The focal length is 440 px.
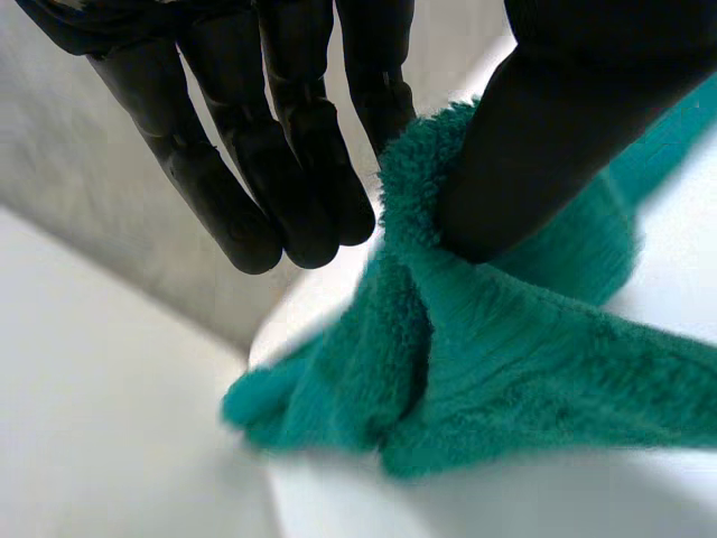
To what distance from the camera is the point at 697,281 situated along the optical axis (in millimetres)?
208

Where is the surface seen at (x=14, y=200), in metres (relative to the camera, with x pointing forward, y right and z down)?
(0.431, -0.342, -0.072)

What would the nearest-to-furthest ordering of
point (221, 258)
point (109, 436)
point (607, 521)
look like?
point (607, 521)
point (109, 436)
point (221, 258)

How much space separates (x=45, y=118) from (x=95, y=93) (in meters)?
0.052

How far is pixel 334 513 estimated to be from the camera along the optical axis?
27.4 cm

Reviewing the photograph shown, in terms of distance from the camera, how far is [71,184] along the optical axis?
1.459 ft

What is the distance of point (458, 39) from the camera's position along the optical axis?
54.2cm

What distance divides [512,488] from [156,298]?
1.418 ft

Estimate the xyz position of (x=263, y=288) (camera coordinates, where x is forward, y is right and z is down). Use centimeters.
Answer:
(54.7, -11.9, 2.0)

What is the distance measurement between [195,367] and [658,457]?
1.270ft

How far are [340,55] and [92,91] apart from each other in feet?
0.854

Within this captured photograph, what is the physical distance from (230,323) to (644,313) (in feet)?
1.469

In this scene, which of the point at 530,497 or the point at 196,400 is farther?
the point at 196,400

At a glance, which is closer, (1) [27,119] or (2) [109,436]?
(2) [109,436]

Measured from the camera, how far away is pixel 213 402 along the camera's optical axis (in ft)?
1.315

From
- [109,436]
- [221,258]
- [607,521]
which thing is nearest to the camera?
[607,521]

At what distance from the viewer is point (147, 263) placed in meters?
0.490

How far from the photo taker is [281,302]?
56.0 centimetres

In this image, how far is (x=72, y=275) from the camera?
428 millimetres

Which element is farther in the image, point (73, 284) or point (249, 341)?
point (249, 341)

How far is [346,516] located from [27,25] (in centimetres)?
49.6

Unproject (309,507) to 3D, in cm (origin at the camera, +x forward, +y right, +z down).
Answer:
(29.3, -3.3, 15.7)

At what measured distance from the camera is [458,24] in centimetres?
53.6
